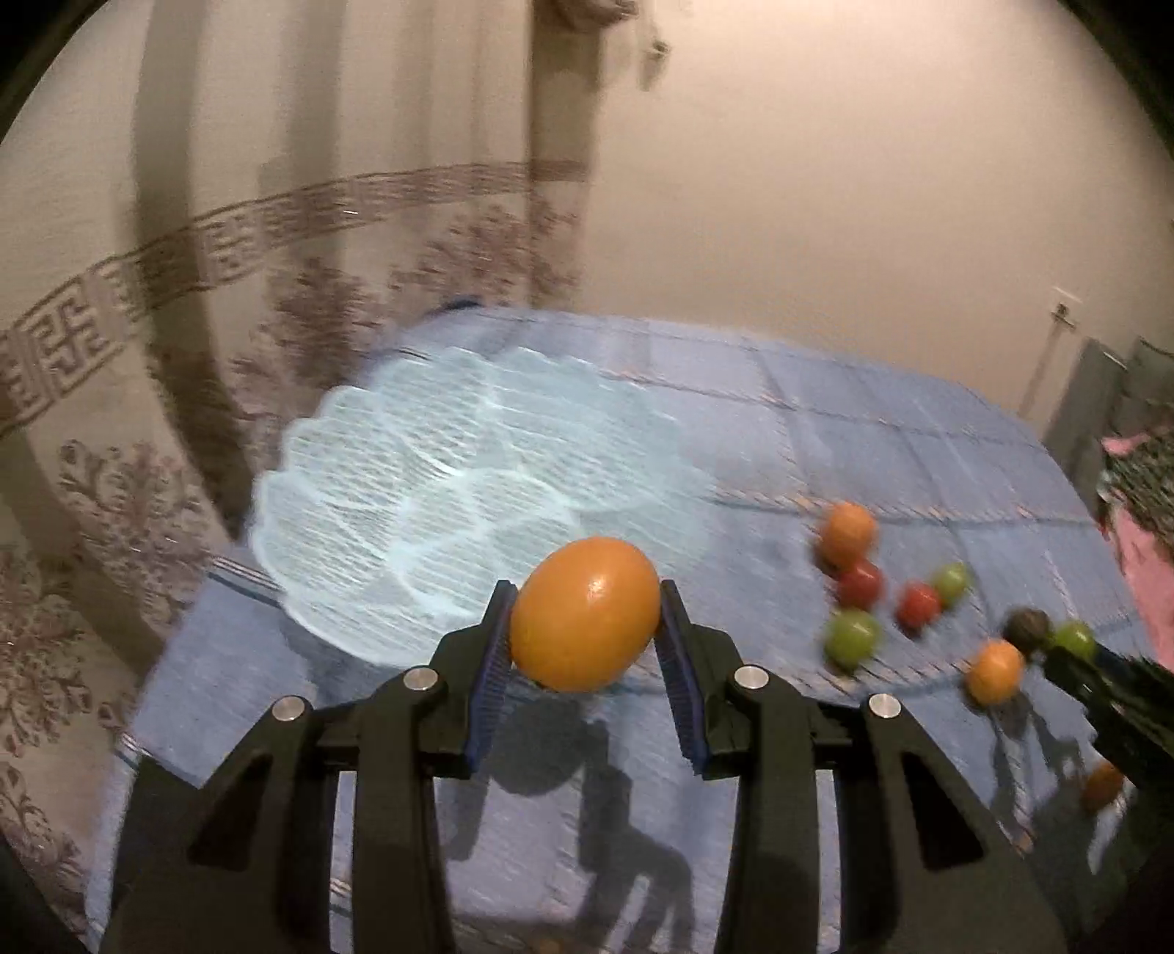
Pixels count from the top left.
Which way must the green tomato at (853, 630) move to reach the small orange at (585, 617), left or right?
left
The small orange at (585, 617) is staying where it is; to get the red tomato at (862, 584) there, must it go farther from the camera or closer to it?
closer
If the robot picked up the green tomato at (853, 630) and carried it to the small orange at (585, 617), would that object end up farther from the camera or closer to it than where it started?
closer
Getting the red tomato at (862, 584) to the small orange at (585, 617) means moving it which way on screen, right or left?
left
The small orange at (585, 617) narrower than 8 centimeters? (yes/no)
yes
